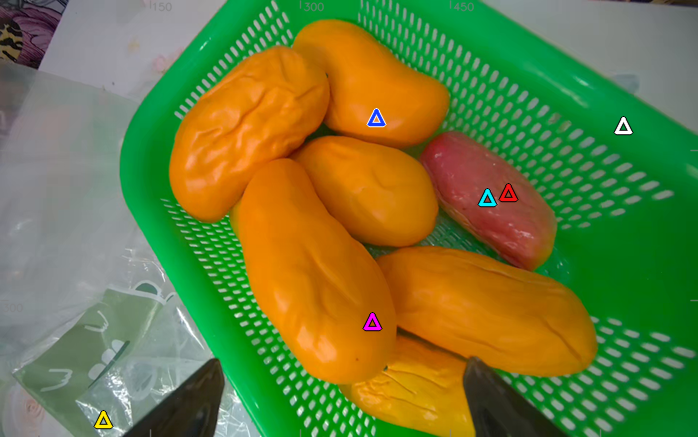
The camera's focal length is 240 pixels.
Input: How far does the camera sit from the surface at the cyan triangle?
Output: around 183 millimetres
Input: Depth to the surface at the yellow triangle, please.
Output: around 251 millimetres
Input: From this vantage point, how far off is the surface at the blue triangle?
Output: around 205 millimetres
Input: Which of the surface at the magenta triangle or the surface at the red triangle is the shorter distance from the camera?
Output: the surface at the magenta triangle
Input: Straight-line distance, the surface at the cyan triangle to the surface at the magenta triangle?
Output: around 123 millimetres
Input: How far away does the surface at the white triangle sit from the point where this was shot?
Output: around 129 millimetres
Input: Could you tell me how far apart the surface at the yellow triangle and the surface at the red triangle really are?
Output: around 429 millimetres
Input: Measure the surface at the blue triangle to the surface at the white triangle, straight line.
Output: around 147 millimetres
